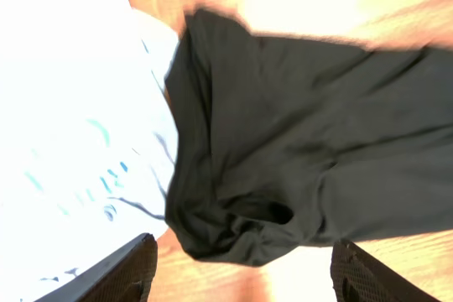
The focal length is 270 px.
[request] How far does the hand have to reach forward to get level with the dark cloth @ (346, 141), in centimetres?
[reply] The dark cloth @ (346, 141) is 24.7 cm ahead.
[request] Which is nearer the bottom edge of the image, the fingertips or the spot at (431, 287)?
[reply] The spot at (431, 287) is nearer the bottom of the image than the fingertips.
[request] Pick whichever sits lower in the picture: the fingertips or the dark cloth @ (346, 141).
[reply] In the picture, the fingertips appear lower than the dark cloth @ (346, 141).
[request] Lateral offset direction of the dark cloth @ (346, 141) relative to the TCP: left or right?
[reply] Right, that's it.
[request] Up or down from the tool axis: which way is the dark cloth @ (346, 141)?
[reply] The gripper should go down.
